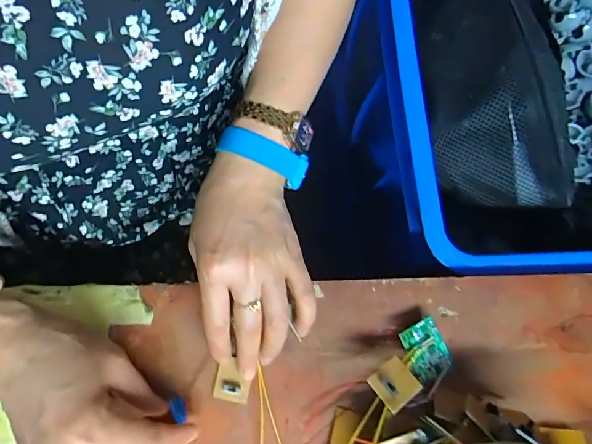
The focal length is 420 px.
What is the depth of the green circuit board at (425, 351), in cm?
31.4
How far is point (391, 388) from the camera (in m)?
0.282
